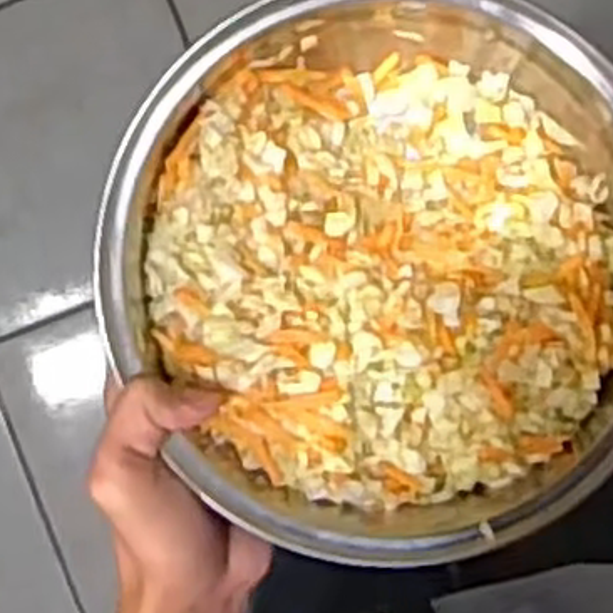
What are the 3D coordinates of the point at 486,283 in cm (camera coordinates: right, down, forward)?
(7.5, -0.9, 47.2)

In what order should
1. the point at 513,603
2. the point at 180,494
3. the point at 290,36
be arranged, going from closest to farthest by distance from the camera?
the point at 180,494 → the point at 290,36 → the point at 513,603

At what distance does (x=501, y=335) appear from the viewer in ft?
1.514

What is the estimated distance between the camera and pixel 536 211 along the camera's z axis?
1.552ft

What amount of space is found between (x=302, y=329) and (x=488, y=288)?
0.081m

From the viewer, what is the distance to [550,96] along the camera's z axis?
1.540 ft

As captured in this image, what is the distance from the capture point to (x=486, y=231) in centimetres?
47.8

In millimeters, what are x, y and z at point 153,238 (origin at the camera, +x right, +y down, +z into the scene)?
(-62, -27, 463)

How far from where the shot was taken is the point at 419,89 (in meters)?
0.479

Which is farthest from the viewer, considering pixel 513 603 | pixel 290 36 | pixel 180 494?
pixel 513 603

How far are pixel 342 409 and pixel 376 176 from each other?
102mm

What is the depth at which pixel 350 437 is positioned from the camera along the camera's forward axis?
1.502 feet

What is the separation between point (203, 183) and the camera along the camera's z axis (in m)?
0.455

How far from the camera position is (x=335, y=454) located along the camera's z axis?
0.458m

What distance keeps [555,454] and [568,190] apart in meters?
0.111

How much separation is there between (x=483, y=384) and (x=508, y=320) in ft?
0.096

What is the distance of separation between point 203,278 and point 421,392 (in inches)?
3.88

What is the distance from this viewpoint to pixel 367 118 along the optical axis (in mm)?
484

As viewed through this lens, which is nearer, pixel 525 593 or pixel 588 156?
pixel 588 156

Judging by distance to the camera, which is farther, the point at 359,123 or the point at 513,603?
the point at 513,603

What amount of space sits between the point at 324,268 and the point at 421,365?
0.055 metres

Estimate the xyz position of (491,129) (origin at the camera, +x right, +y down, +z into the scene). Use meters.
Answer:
(0.078, -0.075, 0.479)

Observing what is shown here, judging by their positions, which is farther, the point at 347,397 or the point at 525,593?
the point at 525,593
